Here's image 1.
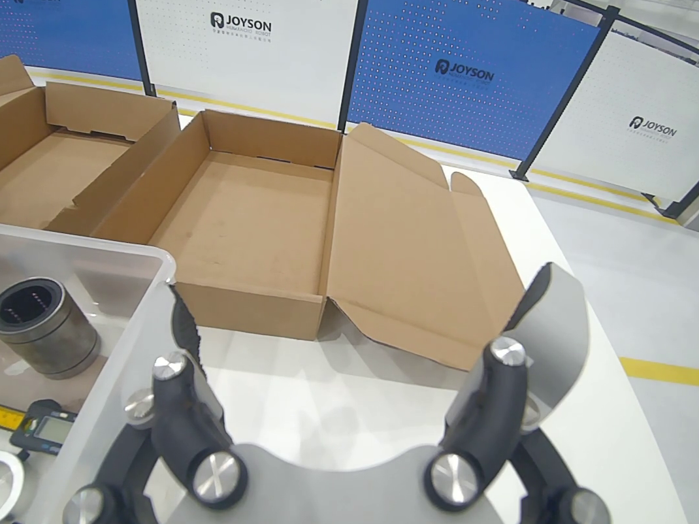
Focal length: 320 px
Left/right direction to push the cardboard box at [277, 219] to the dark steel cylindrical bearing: left.
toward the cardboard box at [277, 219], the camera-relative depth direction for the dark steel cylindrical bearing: farther
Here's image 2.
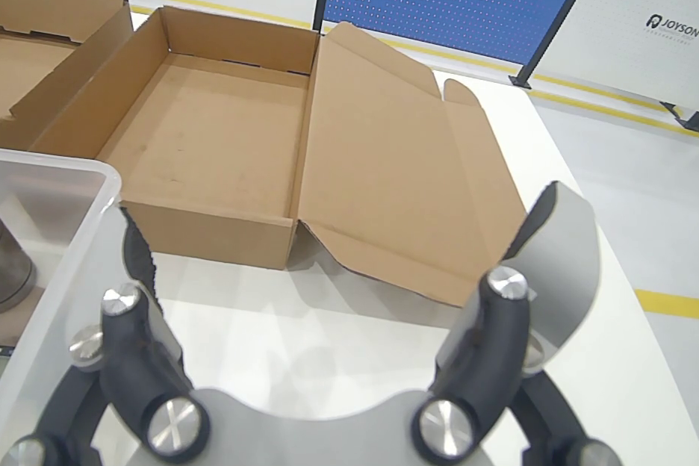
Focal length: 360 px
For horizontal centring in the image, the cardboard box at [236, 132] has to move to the right.
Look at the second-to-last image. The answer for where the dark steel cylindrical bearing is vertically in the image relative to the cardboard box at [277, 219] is down.
